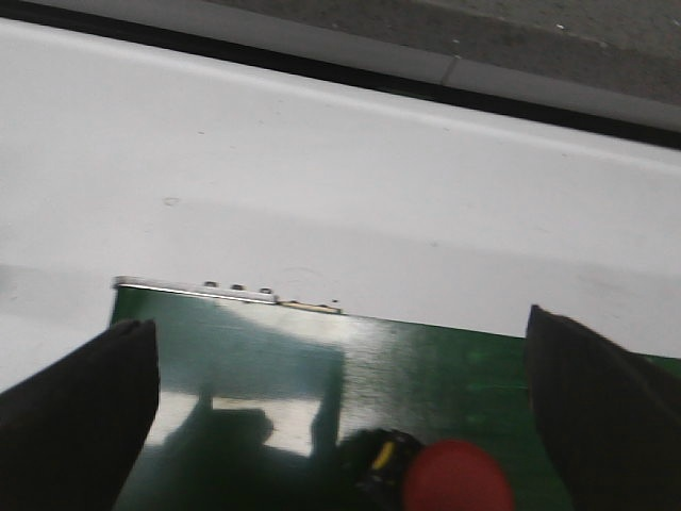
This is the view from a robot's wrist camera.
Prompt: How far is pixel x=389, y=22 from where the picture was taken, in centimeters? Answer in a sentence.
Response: Looking through the camera, pixel x=389, y=22 is about 33.1 cm away.

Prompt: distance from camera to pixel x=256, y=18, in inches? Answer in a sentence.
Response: From the viewpoint of this photo, pixel x=256, y=18 is 13.8 in away.

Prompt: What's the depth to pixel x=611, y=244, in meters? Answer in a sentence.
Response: The range from the camera to pixel x=611, y=244 is 0.389 m.

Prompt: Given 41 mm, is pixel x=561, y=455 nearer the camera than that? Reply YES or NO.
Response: NO

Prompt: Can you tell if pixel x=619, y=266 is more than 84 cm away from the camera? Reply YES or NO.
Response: NO

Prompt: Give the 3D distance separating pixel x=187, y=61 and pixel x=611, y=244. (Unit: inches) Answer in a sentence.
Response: From pixel x=187, y=61 to pixel x=611, y=244 it is 13.3 in.

